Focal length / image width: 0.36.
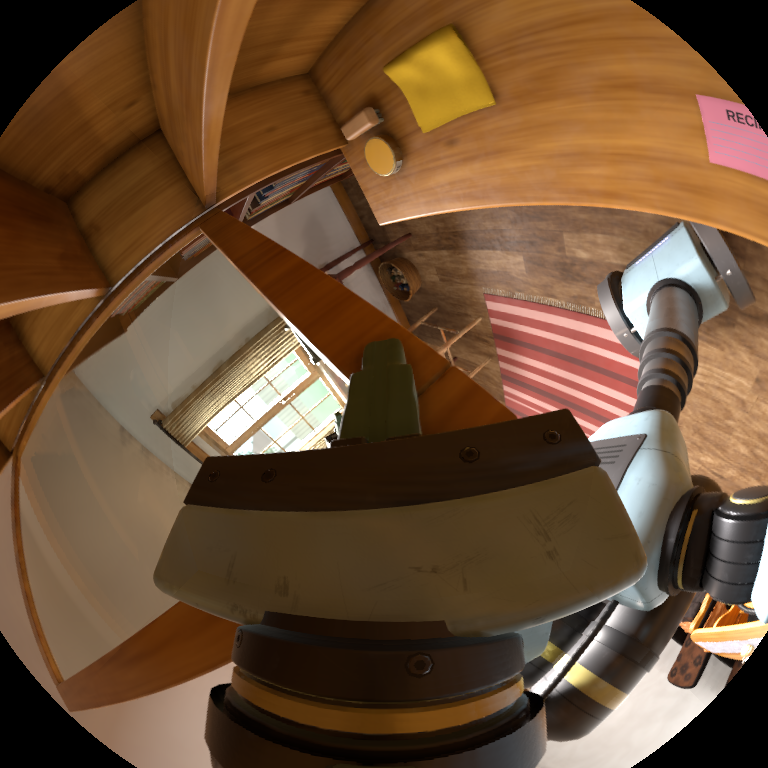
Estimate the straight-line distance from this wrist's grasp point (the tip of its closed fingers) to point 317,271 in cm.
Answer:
11.3

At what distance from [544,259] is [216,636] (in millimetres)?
1525

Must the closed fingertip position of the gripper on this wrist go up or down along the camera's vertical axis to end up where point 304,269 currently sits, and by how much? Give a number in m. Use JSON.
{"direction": "up", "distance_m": 0.083}

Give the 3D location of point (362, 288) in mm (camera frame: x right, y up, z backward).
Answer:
(-185, 820, -2263)

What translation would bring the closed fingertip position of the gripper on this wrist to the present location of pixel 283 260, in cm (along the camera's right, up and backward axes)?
(-9.5, 10.0, -7.7)

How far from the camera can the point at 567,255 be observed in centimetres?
96.6

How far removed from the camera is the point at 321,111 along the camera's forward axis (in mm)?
377

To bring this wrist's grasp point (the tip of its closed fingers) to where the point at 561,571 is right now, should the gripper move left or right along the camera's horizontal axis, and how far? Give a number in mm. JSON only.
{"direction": "right", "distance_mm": 28}

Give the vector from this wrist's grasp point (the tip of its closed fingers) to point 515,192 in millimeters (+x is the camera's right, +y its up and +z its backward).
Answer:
(192, 266, -152)

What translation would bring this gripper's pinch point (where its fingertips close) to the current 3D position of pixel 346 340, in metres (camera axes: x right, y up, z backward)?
(-0.025, 0.012, -0.020)

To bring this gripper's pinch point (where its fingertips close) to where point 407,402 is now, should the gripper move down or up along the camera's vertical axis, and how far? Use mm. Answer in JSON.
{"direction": "down", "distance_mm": 22}

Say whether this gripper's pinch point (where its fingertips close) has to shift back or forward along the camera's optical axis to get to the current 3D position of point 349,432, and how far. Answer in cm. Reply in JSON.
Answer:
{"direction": "back", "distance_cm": 6.1}

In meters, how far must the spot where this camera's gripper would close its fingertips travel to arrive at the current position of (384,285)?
2.204

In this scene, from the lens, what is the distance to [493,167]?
0.971 ft

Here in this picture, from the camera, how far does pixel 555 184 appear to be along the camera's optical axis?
247mm

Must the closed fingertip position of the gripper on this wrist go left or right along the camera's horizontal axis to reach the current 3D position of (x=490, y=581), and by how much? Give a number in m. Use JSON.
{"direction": "right", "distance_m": 0.016}

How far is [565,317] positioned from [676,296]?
85.3 centimetres

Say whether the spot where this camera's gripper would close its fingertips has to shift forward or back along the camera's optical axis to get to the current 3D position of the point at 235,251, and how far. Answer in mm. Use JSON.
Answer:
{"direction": "forward", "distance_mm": 105}

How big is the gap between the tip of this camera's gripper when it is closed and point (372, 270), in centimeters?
231.6

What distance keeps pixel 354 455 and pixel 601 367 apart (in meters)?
1.637
